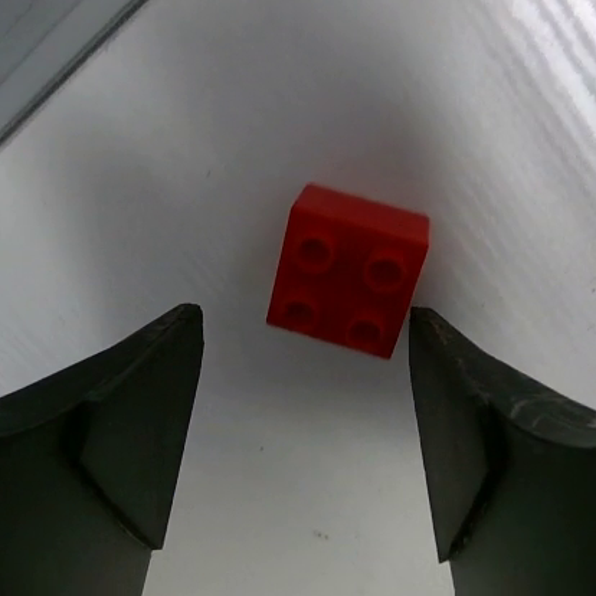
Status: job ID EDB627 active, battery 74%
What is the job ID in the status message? EDB627
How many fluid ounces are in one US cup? There are 8 US fluid ounces in one US cup.
would the red two-by-two lego seen at (349, 269) be more than 0.7 inches across
Write 1 for yes and 0 for no. 1
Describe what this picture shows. A red toy brick with four round studs sits on a pale surface between two dark gripper fingers.
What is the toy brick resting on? A pale, smooth surface
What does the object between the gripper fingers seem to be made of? Plastic
